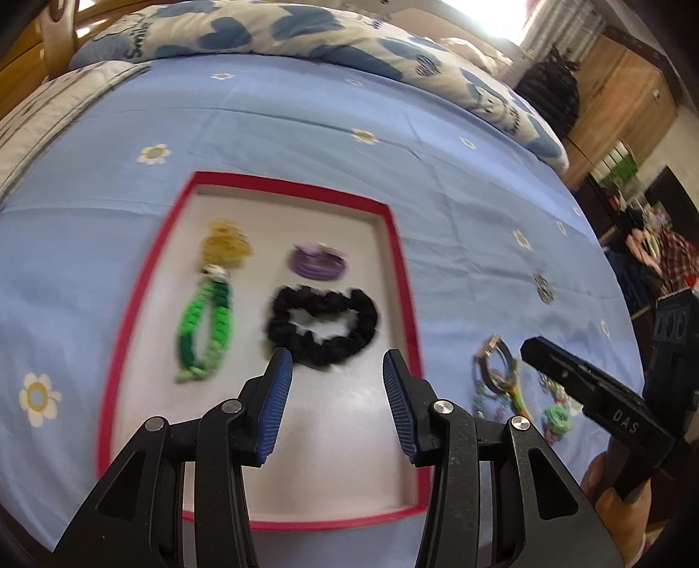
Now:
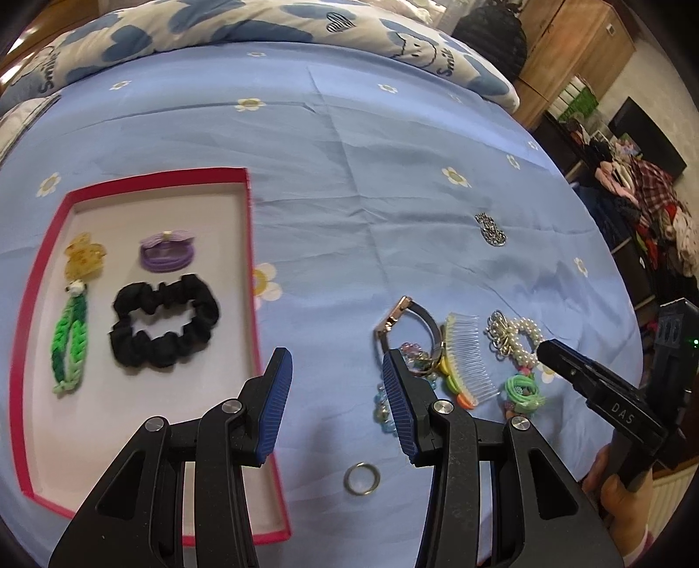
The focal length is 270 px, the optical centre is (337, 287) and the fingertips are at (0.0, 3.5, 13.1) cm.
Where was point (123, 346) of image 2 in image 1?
[292, 342]
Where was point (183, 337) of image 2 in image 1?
[355, 343]
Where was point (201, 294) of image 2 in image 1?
[366, 308]
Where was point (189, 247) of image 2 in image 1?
[342, 263]
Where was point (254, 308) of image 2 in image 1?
[415, 329]
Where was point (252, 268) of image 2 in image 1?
[409, 295]
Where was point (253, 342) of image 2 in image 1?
[410, 357]
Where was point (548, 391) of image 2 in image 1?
[574, 422]
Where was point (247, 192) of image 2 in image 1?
[391, 227]
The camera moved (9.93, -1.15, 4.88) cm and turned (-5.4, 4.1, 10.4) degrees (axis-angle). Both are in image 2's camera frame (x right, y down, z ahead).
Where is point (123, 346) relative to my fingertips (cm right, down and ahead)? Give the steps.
In image 1: (292, 342)
Lens distortion: too large to triangulate
Depth by eye ≈ 13.2 cm
Right of the camera ≈ -13.9 cm
Down from the camera ≈ 3.8 cm
Offset = (right, down, depth) - fingertips = (-13.9, 3.8, 13.2) - (0.0, 3.5, 13.1) = (-13.9, 0.3, 0.1) cm
Would closing now pinch that exact spot? no
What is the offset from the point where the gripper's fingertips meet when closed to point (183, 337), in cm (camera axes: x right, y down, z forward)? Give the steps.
In image 1: (355, 343)
Lens distortion: too large to triangulate
Depth by eye ≈ 15.0 cm
Right of the camera ≈ -9.8 cm
Down from the camera ≈ 3.2 cm
Offset = (right, down, depth) - fingertips = (-9.8, 3.2, 15.0) - (0.0, 3.5, 13.1) = (-9.8, -0.3, 1.9) cm
Would closing now pinch that exact spot? no
